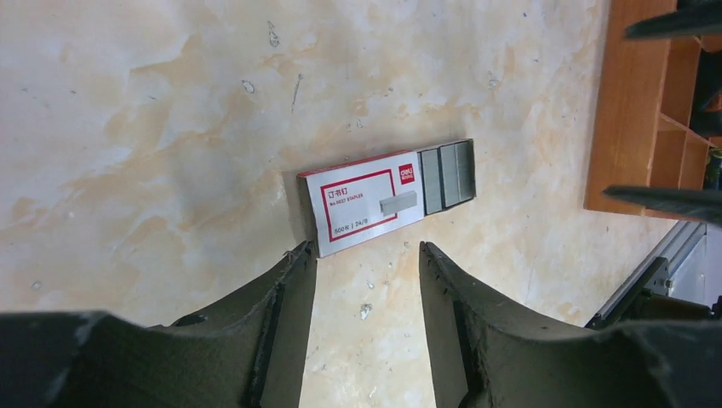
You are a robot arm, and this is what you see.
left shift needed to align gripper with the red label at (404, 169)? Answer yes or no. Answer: no
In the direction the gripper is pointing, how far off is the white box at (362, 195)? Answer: 37 mm
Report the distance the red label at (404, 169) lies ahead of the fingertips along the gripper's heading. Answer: 58 mm
